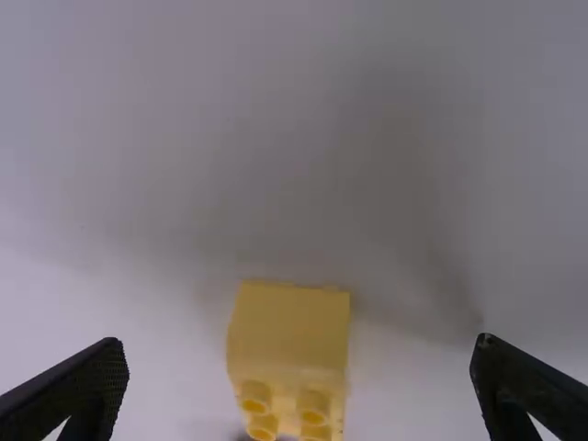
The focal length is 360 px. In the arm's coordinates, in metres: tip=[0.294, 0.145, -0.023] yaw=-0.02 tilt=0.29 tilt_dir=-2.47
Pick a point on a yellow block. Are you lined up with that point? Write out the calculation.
Yellow block: at (289, 322)
Going straight down, the gripper lands at: (297, 356)
Gap right in the picture ≈ -0.003 m
Gap up in the picture ≈ 0.007 m
Picture right, in the arm's axes = (cos(yaw), sin(yaw)) = (cos(-0.02), sin(-0.02)) = (1.000, -0.020)
Picture up, in the arm's axes = (-sin(yaw), cos(yaw)) = (0.020, 1.000)
Move = gap right · picture right + gap up · picture up = -0.003 · (1.000, -0.020) + 0.007 · (0.020, 1.000) = (-0.003, 0.007) m
Target = tip + move = (0.294, 0.145) + (-0.003, 0.007) = (0.291, 0.152) m
Length of the move = √((-0.003)² + 0.007²) = 0.008 m
Lined up (within 0.02 m)? 0.008 < 0.02, so yes
